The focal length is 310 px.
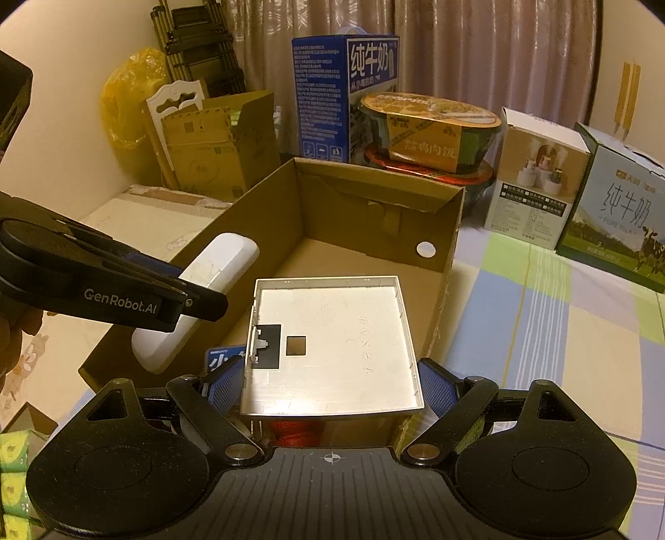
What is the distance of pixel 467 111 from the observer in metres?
0.37

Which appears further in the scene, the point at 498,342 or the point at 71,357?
the point at 71,357

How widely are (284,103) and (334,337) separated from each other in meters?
1.73

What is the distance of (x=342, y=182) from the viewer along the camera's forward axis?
14.06 inches

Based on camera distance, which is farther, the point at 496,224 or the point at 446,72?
the point at 446,72

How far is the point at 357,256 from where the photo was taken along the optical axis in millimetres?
419

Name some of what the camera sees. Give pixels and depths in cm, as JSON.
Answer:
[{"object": "flat white square cover", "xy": [332, 345], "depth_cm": 15.1}]

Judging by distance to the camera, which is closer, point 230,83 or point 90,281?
point 90,281

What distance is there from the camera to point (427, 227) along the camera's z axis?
1.147 ft

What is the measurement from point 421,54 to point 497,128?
3.404 feet

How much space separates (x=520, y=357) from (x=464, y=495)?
322 mm

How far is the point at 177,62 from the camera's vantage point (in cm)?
112.8

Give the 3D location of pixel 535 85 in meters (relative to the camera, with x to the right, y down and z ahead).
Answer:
(0.814, -0.807, 0.842)

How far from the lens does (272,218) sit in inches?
14.36

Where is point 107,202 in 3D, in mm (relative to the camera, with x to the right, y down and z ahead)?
(-1133, -430, 1234)

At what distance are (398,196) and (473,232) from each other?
7.34 inches

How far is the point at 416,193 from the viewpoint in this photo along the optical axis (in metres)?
0.32

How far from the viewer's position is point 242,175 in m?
1.05
